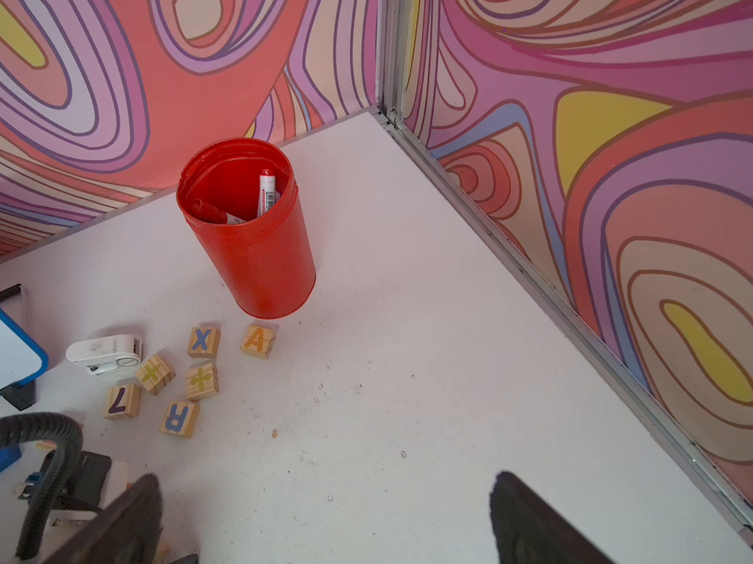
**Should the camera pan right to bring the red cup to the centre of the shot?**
no

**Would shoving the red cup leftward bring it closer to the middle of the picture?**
no

